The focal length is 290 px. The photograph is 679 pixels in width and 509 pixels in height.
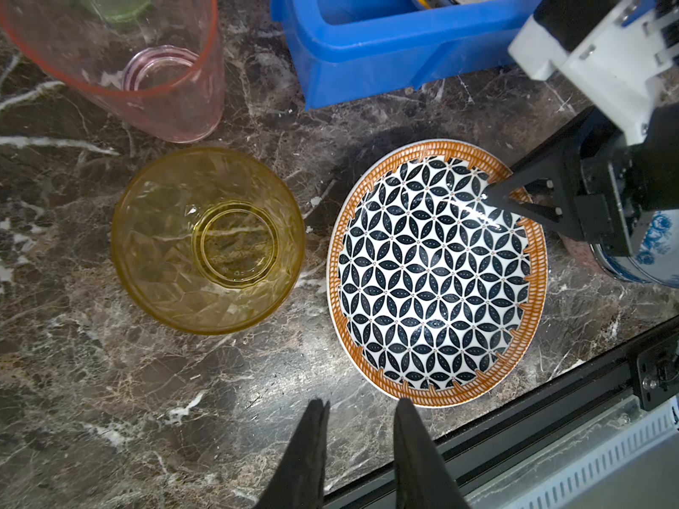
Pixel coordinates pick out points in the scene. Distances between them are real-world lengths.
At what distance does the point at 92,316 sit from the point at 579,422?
0.473 m

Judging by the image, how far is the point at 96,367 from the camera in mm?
210

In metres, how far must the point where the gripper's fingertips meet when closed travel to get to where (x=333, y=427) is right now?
0.176

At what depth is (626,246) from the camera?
15.6 centimetres

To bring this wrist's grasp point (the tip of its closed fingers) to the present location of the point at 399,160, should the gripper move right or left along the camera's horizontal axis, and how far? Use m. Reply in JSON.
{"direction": "right", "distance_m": 0.042}

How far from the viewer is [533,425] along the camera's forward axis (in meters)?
0.291

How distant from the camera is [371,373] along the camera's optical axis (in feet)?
0.708

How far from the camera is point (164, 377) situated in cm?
21.9

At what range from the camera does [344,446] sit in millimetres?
248

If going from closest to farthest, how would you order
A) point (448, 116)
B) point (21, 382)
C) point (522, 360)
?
1. point (21, 382)
2. point (448, 116)
3. point (522, 360)

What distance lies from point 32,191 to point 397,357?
27.9cm

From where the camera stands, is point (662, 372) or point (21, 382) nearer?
point (21, 382)

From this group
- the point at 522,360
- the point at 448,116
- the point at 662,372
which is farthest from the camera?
the point at 662,372

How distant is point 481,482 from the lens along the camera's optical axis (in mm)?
276

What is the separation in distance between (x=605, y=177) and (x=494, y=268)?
131 millimetres

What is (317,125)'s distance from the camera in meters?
0.240

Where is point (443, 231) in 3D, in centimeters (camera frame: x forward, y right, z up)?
(25.8, 9.7, 2.0)

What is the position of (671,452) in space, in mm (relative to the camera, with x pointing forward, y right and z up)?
(335, 426, -237)

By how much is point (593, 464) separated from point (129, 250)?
18.79 inches

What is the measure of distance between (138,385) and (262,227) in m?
0.137

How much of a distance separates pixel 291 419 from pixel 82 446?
0.460 ft

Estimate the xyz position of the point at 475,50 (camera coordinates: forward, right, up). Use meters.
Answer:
(0.216, 0.107, 0.150)

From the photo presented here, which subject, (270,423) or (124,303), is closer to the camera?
(124,303)

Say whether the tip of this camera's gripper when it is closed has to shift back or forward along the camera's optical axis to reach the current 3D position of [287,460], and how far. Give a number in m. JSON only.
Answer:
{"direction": "back", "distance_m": 0.024}

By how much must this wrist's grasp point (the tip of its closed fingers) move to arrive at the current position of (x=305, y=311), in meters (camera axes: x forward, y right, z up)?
(0.145, -0.033, 0.006)

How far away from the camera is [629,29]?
0.447ft
